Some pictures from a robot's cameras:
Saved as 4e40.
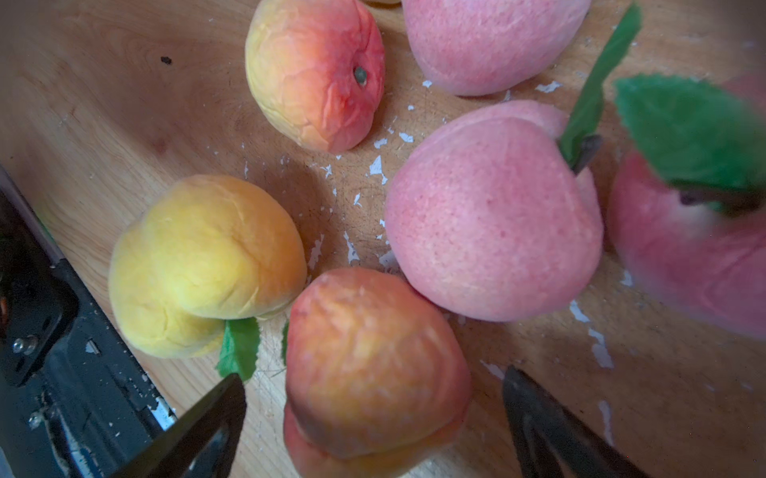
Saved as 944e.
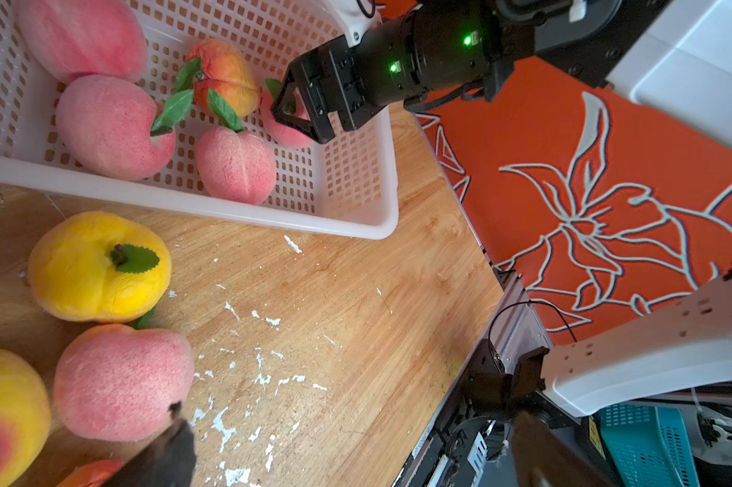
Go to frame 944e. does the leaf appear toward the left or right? Left.
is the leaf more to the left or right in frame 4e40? Left.
